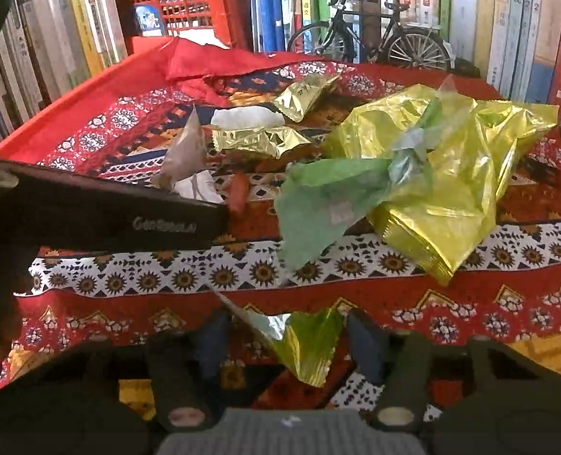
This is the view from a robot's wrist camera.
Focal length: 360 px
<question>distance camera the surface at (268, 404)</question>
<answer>14.0 centimetres</answer>
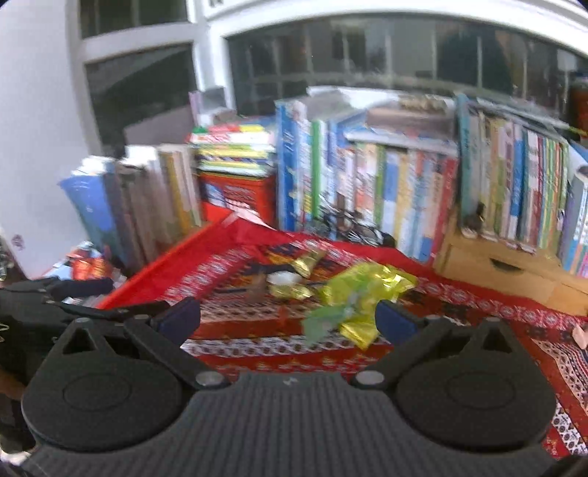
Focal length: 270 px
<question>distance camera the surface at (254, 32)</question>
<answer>66.9 centimetres</answer>
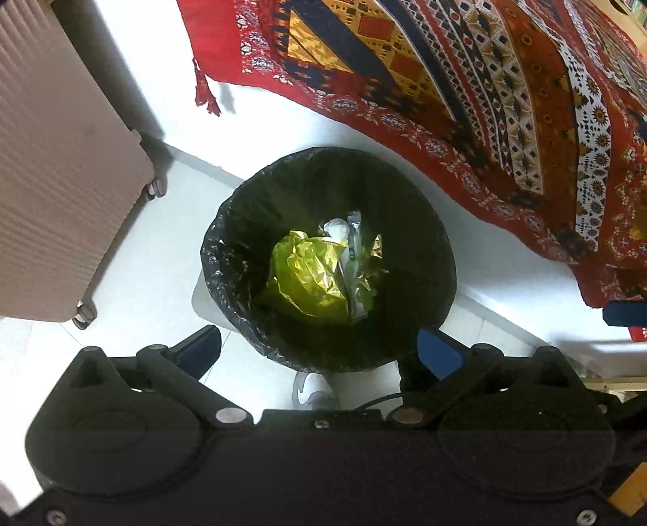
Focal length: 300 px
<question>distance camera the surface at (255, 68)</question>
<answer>28.1 centimetres</answer>
